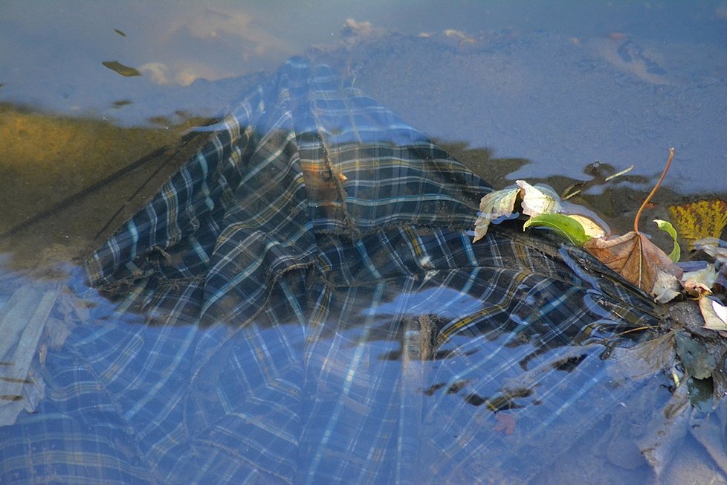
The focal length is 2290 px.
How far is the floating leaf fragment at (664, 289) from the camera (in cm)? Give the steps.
Opposite edges: (670, 274), (660, 303)
True size ≈ 2.4 cm
Size in the image = √((670 - 660)² + (303 - 274)²) = 31 px
Depth = focal length × true size / size in the image = 2290 × 2.4 / 31 = 177.3 cm
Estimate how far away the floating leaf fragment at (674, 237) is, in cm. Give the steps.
Opposite edges: (660, 219), (678, 261)
True size ≈ 3.6 cm
Size in the image = √((678 - 660)² + (261 - 219)²) = 46 px
Depth = focal length × true size / size in the image = 2290 × 3.6 / 46 = 179.2 cm
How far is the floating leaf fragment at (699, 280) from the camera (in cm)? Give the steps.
Opposite edges: (682, 286), (717, 274)
True size ≈ 2.9 cm
Size in the image = √((717 - 682)² + (286 - 274)²) = 37 px
Depth = focal length × true size / size in the image = 2290 × 2.9 / 37 = 179.5 cm
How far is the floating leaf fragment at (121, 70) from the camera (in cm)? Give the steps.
Opposite edges: (102, 62), (139, 76)
True size ≈ 3.2 cm
Size in the image = √((139 - 102)² + (76 - 62)²) = 40 px
Depth = focal length × true size / size in the image = 2290 × 3.2 / 40 = 183.2 cm
